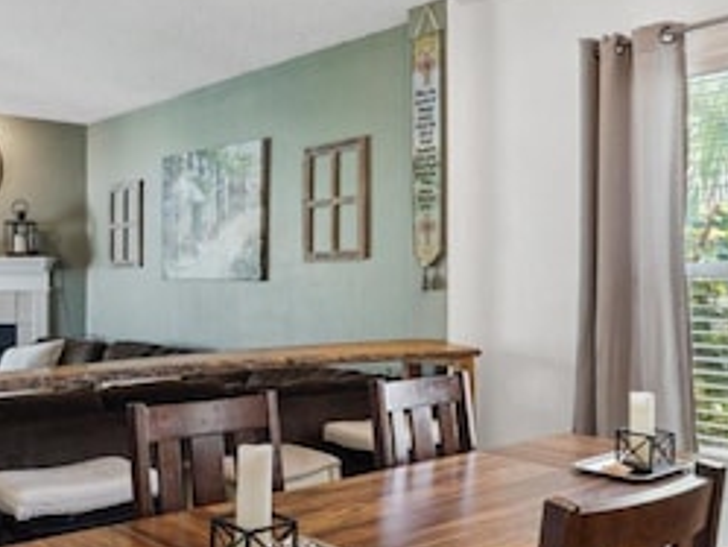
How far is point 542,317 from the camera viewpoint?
361cm

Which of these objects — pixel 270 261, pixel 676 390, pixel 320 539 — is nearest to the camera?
pixel 320 539

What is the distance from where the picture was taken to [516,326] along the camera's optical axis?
372cm

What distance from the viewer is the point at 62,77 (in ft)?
17.5

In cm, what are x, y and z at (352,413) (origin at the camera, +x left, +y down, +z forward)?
(6, 57, 342)

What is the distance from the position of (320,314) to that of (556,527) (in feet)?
11.6

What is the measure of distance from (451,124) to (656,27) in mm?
960

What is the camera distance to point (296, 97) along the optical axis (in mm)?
4680

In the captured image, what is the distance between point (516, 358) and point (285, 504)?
6.66ft

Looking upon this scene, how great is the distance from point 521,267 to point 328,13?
1.53 metres

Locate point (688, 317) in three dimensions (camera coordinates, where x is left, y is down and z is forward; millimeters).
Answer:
(-1127, 155, 3094)

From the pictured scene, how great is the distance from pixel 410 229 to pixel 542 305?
30.3 inches

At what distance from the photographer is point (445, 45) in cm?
382

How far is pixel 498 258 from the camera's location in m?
3.78

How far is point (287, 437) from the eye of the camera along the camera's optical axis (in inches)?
127

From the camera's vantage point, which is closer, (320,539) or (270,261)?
(320,539)

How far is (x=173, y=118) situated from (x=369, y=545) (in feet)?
14.9

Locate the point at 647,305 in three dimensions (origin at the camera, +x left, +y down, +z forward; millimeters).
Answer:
(-1002, 116, 3139)

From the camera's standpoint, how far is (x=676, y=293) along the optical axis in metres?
3.09

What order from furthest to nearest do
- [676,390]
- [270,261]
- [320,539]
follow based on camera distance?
[270,261], [676,390], [320,539]

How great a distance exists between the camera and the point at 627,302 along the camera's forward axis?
321 cm

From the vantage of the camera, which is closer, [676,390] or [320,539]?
[320,539]
